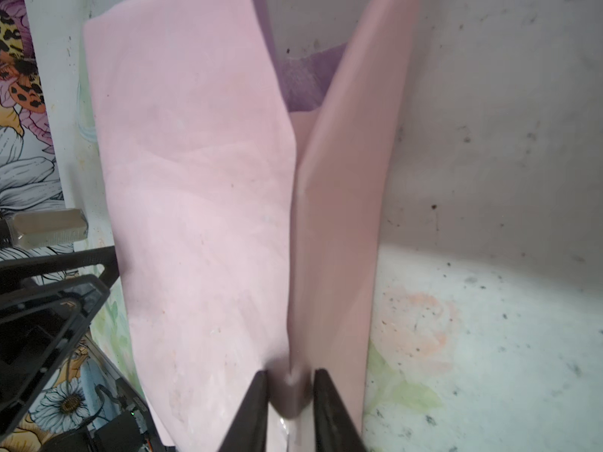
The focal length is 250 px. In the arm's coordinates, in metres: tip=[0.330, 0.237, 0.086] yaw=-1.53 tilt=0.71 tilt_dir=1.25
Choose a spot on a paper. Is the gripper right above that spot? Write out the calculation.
Paper: at (201, 196)
Spot straight below the gripper: (288, 384)
Offset right in the image: about -0.031 m
Offset up in the image: about 0.064 m
Image right, in the arm's axes = (cos(yaw), sin(yaw)) = (cos(-1.53), sin(-1.53)) = (0.041, -0.999)
Image up, in the arm's axes = (-sin(yaw), cos(yaw)) = (0.999, 0.041)
Move = offset right * image right + offset up * image up = -0.031 * (0.041, -0.999) + 0.064 * (0.999, 0.041) = (0.063, 0.034) m
New position = tip + move = (0.330, 0.237) + (0.063, 0.034) = (0.393, 0.271) m
Length of the move = sqrt(0.063^2 + 0.034^2) = 0.072 m
Lined up (within 0.02 m)? 0.072 >= 0.02, so no
